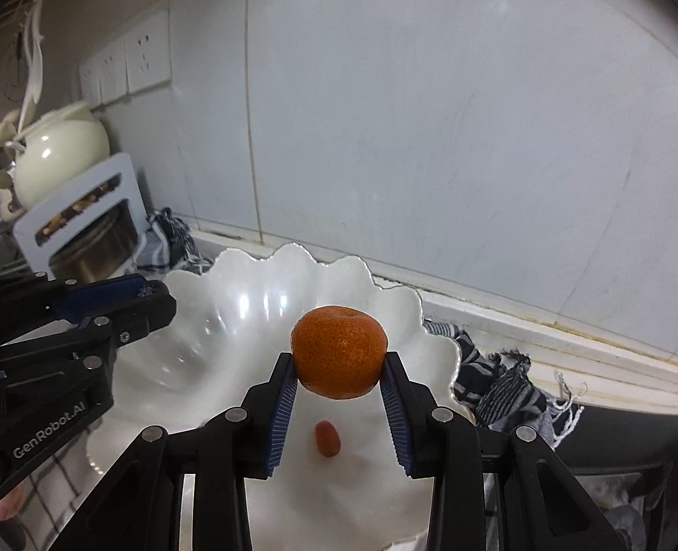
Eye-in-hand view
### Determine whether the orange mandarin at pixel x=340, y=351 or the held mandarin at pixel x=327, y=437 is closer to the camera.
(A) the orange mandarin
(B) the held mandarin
A

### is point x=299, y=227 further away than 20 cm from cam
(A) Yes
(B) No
A

